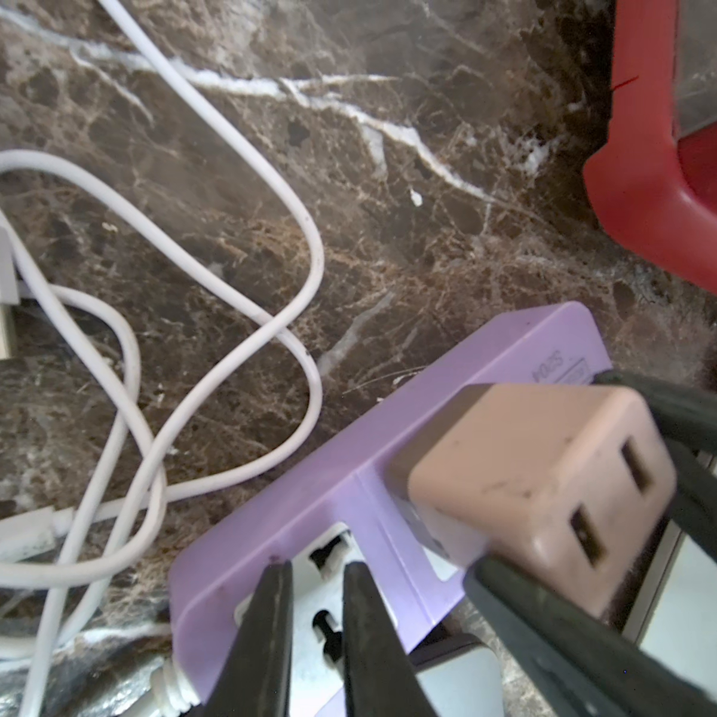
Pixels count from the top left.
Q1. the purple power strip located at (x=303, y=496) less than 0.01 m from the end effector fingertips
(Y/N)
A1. N

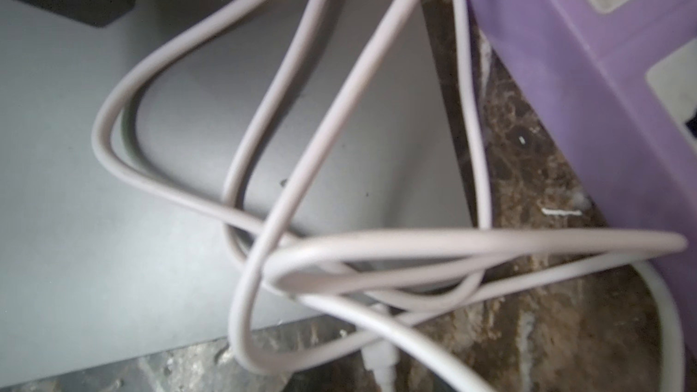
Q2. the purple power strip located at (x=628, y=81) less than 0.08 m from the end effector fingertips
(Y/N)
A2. N

